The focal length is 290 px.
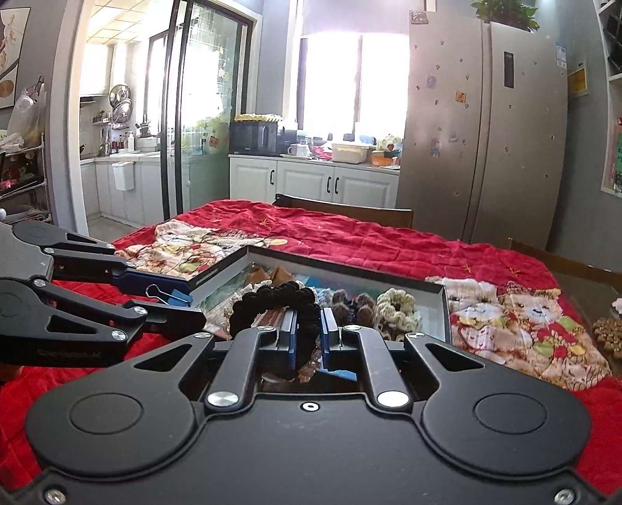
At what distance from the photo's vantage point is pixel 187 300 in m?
0.194

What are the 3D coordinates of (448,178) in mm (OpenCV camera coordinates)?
(708, -338, 1325)

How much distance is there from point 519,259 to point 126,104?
4320 millimetres

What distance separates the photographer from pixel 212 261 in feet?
1.599

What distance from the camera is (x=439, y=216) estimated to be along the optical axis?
4.592 feet

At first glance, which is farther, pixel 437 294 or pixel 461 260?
pixel 461 260

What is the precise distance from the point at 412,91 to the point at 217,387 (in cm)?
154.2

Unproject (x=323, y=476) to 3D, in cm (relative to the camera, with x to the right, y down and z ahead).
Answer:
(0.2, 3.8, 3.6)

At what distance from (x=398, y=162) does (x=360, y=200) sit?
37.6cm

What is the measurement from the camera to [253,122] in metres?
2.085

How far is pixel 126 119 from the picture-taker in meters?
3.114

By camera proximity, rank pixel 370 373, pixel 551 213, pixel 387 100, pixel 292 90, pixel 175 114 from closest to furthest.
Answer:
pixel 370 373 → pixel 551 213 → pixel 175 114 → pixel 387 100 → pixel 292 90

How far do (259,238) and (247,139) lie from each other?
1.796 m

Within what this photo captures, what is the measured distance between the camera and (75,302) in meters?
0.112

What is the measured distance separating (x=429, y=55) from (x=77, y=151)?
1868mm

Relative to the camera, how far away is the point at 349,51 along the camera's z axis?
6.633 feet

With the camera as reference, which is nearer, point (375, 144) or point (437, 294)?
point (437, 294)

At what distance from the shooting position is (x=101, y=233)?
102.82 inches

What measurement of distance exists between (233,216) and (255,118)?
1626mm

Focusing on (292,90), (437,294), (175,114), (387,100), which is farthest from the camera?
(292,90)

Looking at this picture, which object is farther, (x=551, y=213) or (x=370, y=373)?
(x=551, y=213)

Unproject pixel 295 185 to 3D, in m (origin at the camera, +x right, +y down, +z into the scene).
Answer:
(-0.099, -0.434, 2.072)

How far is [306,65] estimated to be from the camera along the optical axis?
87.41 inches
